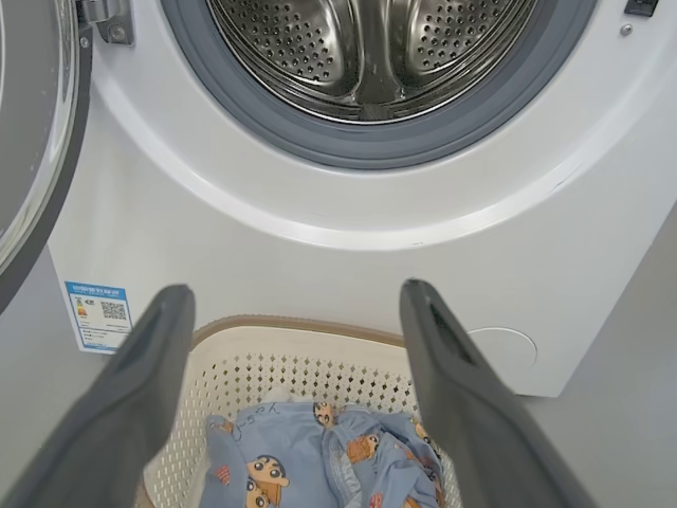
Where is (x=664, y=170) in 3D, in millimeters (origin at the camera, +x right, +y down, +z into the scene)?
(274, -70, 449)

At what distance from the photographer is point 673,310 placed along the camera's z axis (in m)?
0.820

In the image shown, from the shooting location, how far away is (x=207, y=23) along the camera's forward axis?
38.8cm

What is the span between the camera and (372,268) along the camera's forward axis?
521 millimetres

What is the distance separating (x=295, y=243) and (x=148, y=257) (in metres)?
0.149

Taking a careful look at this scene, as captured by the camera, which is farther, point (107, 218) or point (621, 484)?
point (621, 484)

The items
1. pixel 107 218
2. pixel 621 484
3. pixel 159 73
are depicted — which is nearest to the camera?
pixel 159 73

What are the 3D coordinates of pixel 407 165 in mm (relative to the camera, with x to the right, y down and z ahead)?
(63, -80, 479)

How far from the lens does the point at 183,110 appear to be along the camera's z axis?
428mm

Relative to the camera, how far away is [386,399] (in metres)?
0.569

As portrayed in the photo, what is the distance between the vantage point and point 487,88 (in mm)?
430

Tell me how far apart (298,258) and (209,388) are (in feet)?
0.529

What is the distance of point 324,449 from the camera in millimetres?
514

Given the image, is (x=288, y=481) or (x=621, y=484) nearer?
(x=288, y=481)

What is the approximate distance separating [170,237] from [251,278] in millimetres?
89

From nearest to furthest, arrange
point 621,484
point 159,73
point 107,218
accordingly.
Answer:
point 159,73 → point 107,218 → point 621,484

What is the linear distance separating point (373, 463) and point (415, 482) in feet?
0.141

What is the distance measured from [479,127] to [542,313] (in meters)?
0.216

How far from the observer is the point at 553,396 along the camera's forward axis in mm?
637

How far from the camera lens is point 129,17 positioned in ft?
1.223

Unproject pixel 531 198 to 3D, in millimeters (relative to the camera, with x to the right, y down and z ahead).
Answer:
(170, -49, 475)

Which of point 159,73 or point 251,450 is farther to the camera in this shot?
point 251,450

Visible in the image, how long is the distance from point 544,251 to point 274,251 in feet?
0.832
